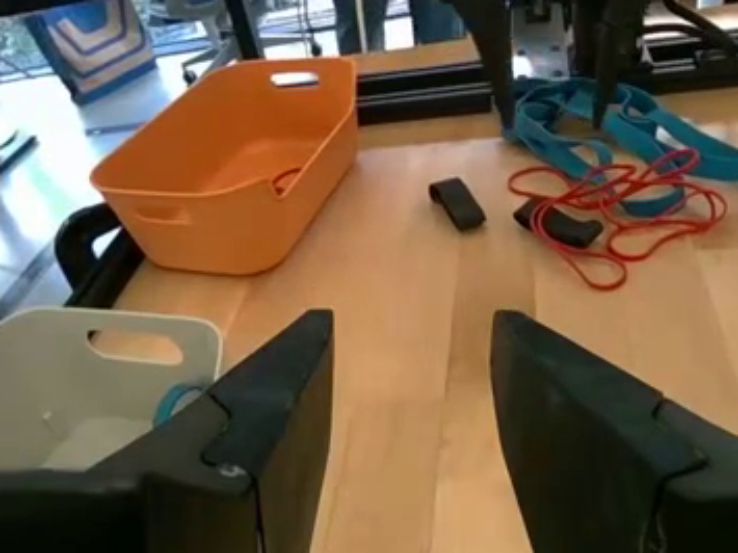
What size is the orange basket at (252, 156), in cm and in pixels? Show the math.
Actual size: about 21.7 cm
Opposite edges: (143, 251), (356, 74)
Apparent size = sqrt((356 - 143)^2 + (251 - 74)^2) = 277 px
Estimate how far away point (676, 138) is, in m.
0.458
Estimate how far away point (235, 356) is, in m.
0.399
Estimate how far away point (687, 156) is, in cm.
43.9
